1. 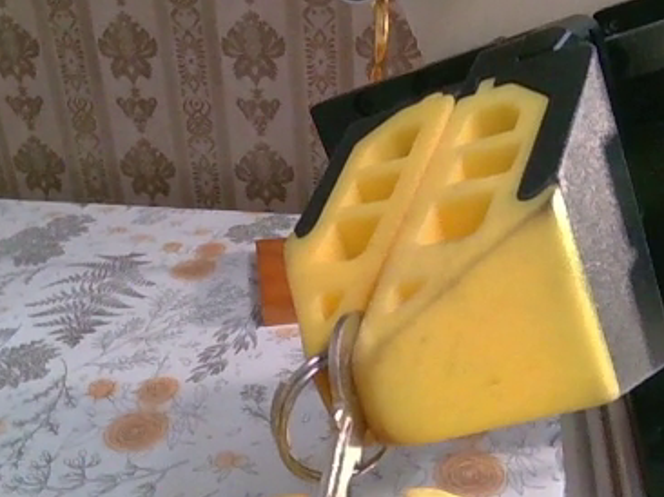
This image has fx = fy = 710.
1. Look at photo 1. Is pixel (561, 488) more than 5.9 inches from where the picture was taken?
yes
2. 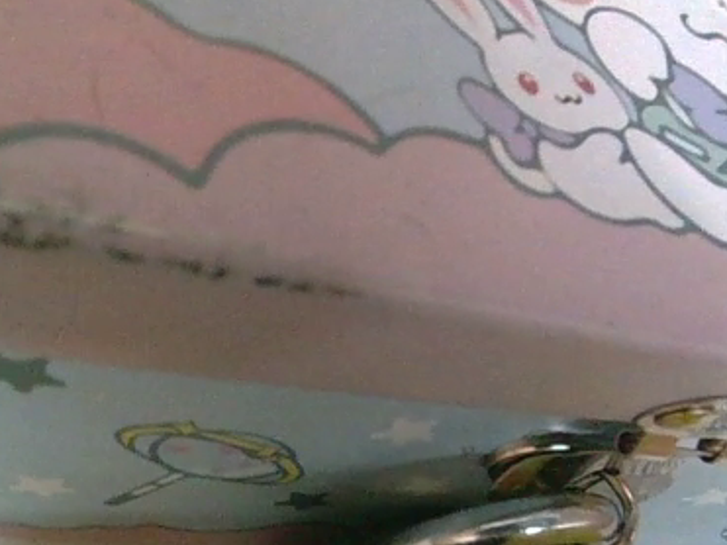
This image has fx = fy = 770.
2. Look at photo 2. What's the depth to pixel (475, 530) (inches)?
3.0
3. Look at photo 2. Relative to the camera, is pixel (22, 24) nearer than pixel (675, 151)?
yes
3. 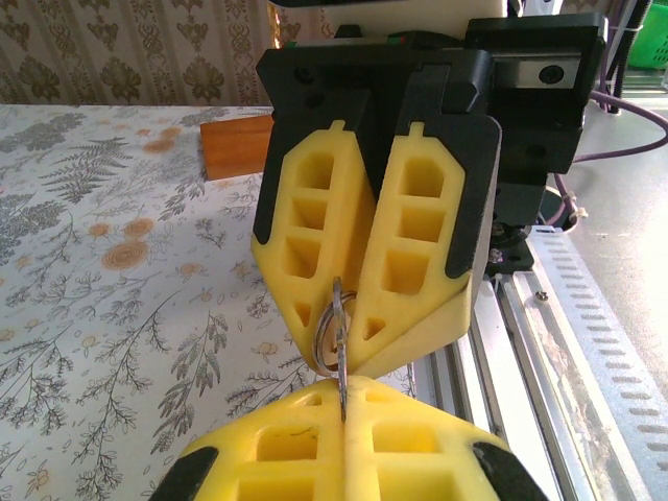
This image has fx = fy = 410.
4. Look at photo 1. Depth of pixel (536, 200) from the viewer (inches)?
3.8
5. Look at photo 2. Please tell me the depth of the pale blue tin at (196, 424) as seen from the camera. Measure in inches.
2.7
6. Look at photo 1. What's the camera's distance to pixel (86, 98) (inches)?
31.4
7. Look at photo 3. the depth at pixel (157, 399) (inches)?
10.5
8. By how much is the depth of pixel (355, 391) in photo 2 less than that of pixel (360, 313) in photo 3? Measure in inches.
1.5
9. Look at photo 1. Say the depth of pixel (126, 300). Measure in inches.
23.0
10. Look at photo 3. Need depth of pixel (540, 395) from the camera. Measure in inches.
10.5
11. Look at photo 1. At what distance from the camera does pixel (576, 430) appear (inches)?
16.5
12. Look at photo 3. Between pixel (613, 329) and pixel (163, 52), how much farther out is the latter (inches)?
13.1
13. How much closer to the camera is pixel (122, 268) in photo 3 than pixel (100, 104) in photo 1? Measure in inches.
17.2
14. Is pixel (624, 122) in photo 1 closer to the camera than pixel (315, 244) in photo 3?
no
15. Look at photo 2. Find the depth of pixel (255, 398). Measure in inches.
2.4
